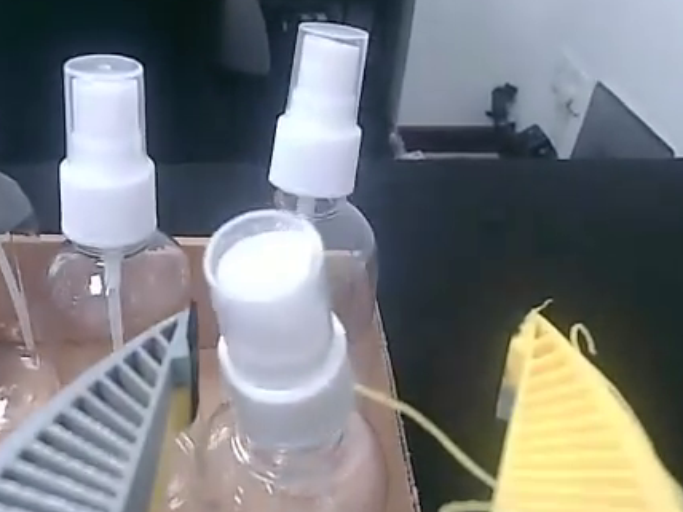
quick q: the surface at x=538, y=351 under 2 in from the cam? Answer: no
Pick the nearer of the surface at x=3, y=241 and the surface at x=490, y=91. Reply in plain English. Answer: the surface at x=3, y=241
Depth order question: does the surface at x=637, y=275 come after the surface at x=130, y=313 going away from the camera? Answer: yes
Which lies at a shorter distance from the camera: the surface at x=407, y=303 or the surface at x=677, y=31? Reply in plain English. Answer: Should be the surface at x=407, y=303.
Please give distance of the surface at x=407, y=303 from the surface at x=637, y=275. Reply in plain English. Answer: Roughly 4.9 in in a straight line.
Say how far the surface at x=677, y=31 is from the surface at x=538, y=351. Reply in plain English. Answer: Best guess: 44.4 in.
